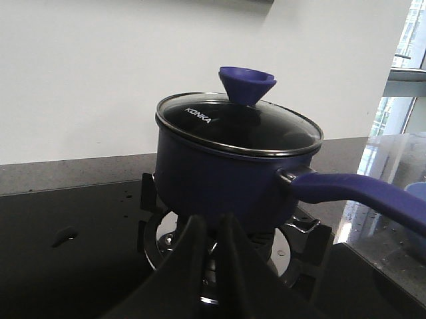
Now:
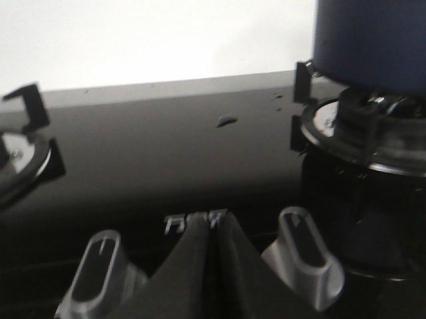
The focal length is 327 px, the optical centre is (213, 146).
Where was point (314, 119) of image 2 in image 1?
[158, 231]
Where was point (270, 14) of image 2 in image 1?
[127, 104]
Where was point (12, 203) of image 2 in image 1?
out of view
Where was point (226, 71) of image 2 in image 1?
[79, 154]
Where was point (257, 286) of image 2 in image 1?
on the gripper
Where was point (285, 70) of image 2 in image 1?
[142, 153]
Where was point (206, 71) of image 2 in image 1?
[55, 154]
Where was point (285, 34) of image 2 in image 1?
[142, 122]
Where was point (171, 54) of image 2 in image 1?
[12, 136]
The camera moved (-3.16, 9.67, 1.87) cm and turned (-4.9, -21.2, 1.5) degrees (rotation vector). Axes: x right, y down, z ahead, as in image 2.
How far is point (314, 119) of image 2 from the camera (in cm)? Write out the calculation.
Same point in image 1: (158, 231)
Lens distortion: small
With the camera's turn undone = (158, 231) rotated by (4.9, 21.2, -1.5) degrees = (282, 202)
Disparity in y = 202 − 119 = 83 px
Pixels from centre = 202 − 146 = 56 px
Depth = (focal length × move down − pixels from centre × move ahead) ÷ disparity = (327 × 9.67 − 56 × 1.87) ÷ 83 = (3162.09 − 104.72) ÷ 83 = 3057.37 ÷ 83 = 36.8 cm
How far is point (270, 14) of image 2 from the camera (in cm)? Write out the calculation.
Same point in image 1: (127, 104)
Lens distortion: small
With the camera's turn undone = (127, 104) rotated by (4.9, 21.2, -1.5) degrees = (248, 77)
Disparity in y = 77 − 14 = 63 px
Pixels from centre = 77 − 146 = -69 px
Depth = (focal length × move down − pixels from centre × move ahead) ÷ disparity = (327 × 9.67 − (-69) × 1.87) ÷ 63 = (3162.09 − (-129.03)) ÷ 63 = 3291.12 ÷ 63 = 52.2 cm
